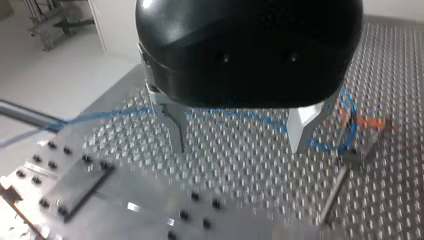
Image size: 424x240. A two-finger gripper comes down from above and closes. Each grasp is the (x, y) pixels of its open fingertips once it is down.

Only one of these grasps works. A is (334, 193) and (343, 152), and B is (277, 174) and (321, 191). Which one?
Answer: A

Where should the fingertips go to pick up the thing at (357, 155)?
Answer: [[321, 165], [366, 181]]

